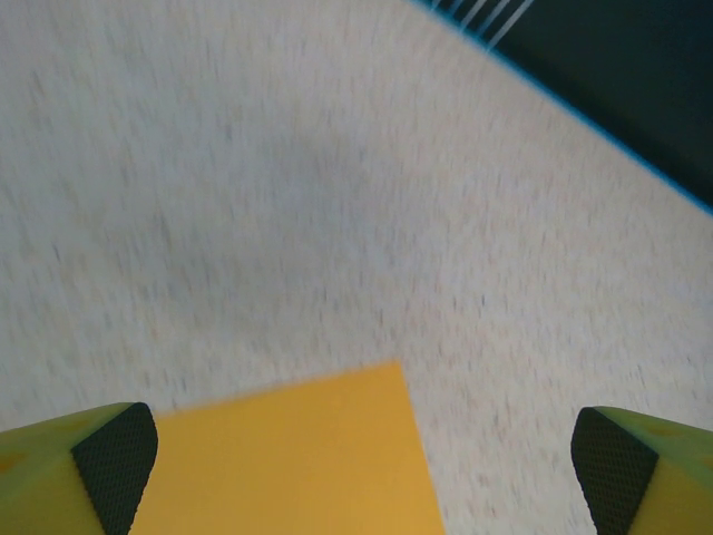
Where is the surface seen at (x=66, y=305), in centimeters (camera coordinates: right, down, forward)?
(-14.0, 1.9, 20.7)

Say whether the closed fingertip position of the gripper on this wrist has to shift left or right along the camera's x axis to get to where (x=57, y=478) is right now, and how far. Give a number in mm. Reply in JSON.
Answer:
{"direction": "left", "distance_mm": 47}

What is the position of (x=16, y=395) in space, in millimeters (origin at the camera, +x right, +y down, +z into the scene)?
(-149, 56, 187)

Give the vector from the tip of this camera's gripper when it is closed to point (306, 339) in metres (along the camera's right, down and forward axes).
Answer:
(-0.030, 0.008, 0.160)

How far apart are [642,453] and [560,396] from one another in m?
0.279

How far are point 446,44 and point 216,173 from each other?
27.8 cm

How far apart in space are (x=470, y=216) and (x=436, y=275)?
0.067 metres

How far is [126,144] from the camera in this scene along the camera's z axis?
0.812 ft

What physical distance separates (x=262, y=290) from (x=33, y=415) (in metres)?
0.119

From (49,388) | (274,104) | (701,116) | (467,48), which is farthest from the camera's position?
(701,116)

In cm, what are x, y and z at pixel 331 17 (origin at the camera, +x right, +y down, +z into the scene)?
(-2.1, -20.8, 35.9)

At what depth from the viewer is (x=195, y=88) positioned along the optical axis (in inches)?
11.01

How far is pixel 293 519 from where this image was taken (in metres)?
0.216

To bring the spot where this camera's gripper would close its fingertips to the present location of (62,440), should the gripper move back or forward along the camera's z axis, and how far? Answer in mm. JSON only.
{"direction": "back", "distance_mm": 21}

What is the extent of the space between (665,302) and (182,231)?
0.442 m

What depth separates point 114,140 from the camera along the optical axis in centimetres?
24.5

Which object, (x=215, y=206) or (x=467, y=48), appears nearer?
(x=215, y=206)

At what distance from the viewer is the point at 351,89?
340 mm

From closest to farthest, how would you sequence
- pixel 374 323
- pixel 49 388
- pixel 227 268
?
pixel 49 388
pixel 227 268
pixel 374 323

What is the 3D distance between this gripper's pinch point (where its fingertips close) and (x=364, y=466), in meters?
0.167

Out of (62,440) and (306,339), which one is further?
(306,339)

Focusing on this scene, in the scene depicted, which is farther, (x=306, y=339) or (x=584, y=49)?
(x=584, y=49)

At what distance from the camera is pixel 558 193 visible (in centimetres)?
40.8

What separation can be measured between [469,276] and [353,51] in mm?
206

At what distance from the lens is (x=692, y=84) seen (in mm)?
438

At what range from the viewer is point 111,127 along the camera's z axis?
24.7 cm

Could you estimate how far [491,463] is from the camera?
10.87 inches
